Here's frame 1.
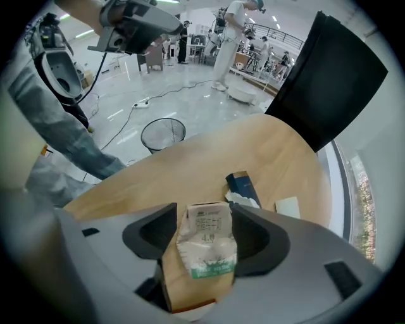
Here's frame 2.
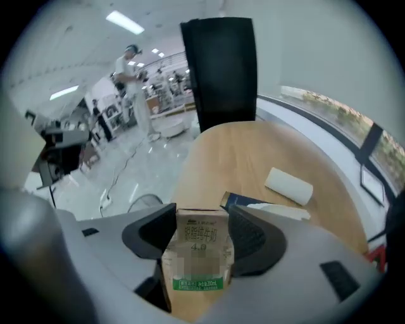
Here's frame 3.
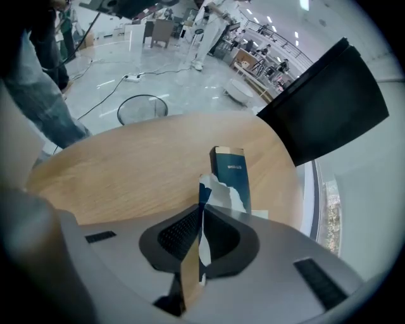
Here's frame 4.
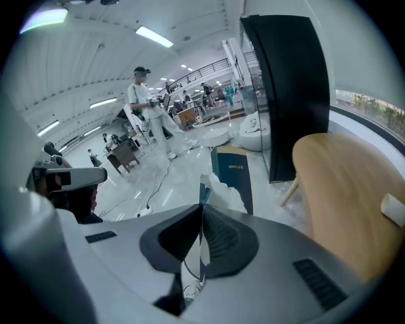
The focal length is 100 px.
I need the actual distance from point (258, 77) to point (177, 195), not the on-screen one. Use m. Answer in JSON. {"value_m": 1.154}
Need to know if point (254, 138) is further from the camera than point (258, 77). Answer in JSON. {"value": true}
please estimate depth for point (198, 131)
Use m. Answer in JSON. {"value_m": 2.842}
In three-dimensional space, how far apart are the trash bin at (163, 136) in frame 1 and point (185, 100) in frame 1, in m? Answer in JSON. {"value_m": 0.859}
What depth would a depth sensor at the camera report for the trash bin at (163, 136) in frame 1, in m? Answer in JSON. {"value_m": 0.556}
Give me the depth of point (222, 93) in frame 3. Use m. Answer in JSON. {"value_m": 1.248}
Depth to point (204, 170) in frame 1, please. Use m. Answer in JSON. {"value_m": 0.181}
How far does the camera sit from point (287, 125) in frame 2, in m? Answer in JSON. {"value_m": 0.529}
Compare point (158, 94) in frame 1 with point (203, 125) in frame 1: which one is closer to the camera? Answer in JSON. {"value": "point (203, 125) in frame 1"}
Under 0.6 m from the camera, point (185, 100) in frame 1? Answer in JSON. {"value": false}
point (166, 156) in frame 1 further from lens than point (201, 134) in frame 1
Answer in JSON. {"value": false}
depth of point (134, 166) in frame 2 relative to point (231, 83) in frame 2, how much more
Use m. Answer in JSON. {"value_m": 0.736}
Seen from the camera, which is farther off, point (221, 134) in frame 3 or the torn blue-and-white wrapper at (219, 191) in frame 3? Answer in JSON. {"value": "point (221, 134) in frame 3"}
